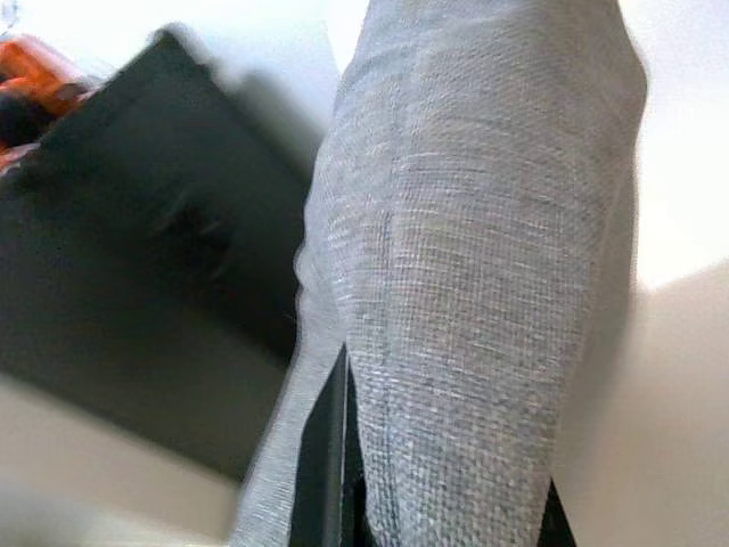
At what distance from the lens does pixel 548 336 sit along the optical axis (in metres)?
0.068

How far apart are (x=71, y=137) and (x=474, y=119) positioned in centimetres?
45.2

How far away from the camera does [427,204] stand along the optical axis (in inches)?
3.01

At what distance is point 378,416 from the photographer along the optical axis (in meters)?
0.065

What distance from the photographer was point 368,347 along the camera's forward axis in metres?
0.071

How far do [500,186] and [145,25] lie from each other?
2.499ft

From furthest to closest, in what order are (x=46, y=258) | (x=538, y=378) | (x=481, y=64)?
1. (x=46, y=258)
2. (x=481, y=64)
3. (x=538, y=378)

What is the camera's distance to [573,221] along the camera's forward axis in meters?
0.079

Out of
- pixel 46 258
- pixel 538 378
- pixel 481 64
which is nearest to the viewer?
pixel 538 378

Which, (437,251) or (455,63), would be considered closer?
(437,251)

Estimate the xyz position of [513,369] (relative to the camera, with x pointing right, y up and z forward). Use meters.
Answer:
(0.021, -0.014, 0.064)

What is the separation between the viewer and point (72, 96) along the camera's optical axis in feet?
1.642

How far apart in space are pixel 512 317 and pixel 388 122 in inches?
2.04

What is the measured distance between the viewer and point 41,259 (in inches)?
16.96

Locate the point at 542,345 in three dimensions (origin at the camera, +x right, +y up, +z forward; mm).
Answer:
(26, -11, 67)

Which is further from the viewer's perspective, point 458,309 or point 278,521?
point 278,521

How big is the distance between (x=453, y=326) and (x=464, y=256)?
1.1cm

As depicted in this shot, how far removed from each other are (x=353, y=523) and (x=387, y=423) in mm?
14

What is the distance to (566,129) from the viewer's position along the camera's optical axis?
91 millimetres

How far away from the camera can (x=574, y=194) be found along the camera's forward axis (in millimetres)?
83

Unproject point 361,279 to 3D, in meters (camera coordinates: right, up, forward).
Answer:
(-0.001, -0.002, 0.077)

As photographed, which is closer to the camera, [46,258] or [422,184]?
[422,184]
